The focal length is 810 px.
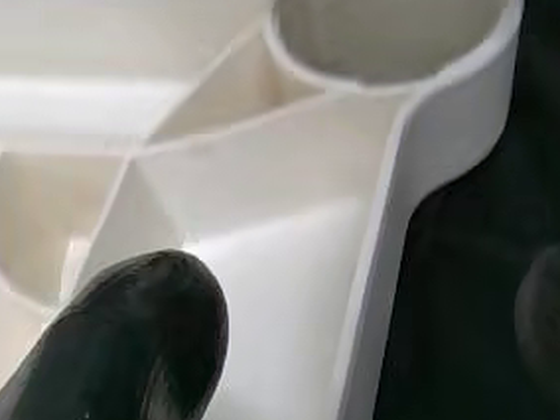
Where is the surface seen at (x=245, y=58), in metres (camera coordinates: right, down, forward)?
(-0.007, -0.033, 0.175)

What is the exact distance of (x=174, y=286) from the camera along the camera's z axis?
0.086 meters

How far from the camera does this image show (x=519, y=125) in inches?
7.41

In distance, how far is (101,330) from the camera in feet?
0.241

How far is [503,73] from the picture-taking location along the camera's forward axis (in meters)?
0.167

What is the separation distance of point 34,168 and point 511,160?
108 mm

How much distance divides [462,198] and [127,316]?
0.382 ft

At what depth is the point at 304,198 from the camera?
6.73 inches

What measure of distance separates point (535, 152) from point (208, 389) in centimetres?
11.6

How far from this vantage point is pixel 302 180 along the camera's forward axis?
0.168 meters

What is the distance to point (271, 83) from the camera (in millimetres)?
174

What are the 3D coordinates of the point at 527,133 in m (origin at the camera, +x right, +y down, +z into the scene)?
(0.058, -0.018, 0.186)

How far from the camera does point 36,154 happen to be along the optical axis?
0.183 m

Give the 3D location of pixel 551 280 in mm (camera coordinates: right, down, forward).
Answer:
(32, 8, 93)

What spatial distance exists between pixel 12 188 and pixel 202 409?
0.354 feet

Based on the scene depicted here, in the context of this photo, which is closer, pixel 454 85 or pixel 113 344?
pixel 113 344

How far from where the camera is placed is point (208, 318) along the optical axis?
0.301 ft

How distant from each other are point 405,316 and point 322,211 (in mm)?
28
